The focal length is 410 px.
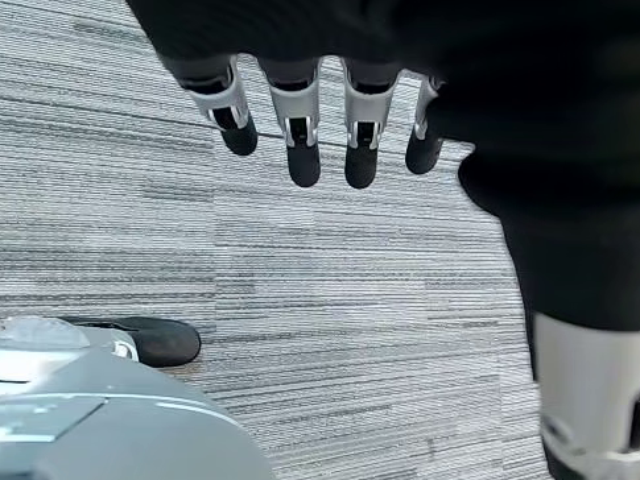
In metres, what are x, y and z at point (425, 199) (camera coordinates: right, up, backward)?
(0.180, 0.068, -0.699)

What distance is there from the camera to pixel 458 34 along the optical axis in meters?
0.052

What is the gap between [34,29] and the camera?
553 millimetres

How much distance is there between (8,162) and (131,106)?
0.155 m

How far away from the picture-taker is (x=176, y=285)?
1.866ft

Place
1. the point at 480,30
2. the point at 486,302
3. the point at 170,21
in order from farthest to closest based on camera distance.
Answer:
the point at 486,302 > the point at 170,21 > the point at 480,30

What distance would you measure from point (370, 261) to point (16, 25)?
1.785 feet

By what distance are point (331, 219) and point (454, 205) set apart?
0.768ft

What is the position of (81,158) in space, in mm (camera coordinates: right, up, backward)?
(-297, 100, -552)

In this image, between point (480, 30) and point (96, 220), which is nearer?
point (480, 30)

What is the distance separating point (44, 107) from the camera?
0.547 m

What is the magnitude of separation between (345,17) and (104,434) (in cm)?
15.7

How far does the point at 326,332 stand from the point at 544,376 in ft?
1.813

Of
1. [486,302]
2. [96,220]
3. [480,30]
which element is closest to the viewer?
[480,30]

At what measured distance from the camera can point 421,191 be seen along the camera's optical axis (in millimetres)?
697

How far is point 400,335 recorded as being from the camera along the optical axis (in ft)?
2.154

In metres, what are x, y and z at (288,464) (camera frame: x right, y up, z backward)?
(-0.046, -0.323, -0.577)

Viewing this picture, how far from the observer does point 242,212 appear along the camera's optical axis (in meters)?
0.599

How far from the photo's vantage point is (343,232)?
25.30 inches

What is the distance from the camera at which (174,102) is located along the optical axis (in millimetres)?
588

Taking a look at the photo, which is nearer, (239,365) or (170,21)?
(170,21)

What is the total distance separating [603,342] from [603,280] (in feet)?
0.043

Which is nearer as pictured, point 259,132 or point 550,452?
point 550,452
